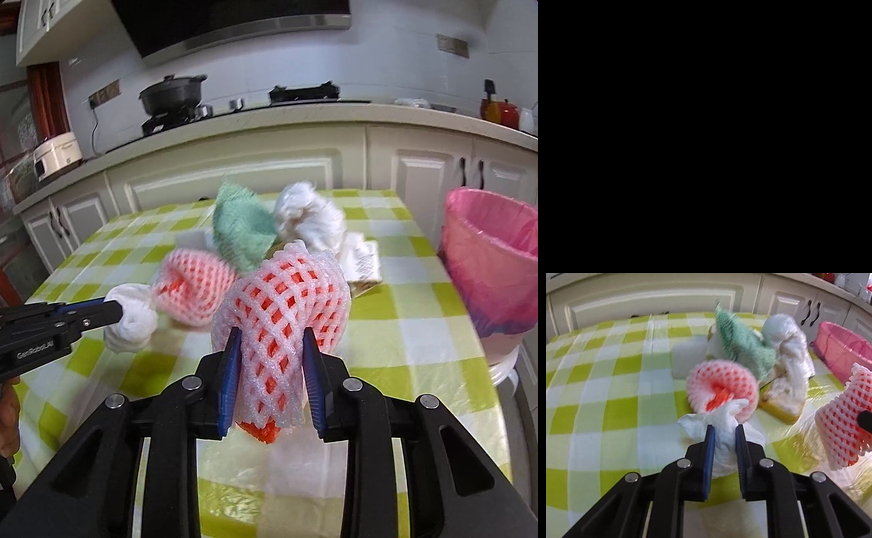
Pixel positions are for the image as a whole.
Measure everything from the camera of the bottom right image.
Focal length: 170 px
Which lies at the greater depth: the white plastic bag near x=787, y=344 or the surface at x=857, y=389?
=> white plastic bag near x=787, y=344
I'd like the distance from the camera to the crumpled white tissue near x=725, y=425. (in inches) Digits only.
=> 4.7
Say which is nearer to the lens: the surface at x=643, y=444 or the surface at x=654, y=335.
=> surface at x=643, y=444
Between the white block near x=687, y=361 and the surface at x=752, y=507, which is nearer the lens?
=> surface at x=752, y=507
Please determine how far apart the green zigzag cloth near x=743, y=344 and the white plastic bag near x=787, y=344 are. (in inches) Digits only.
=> 3.2
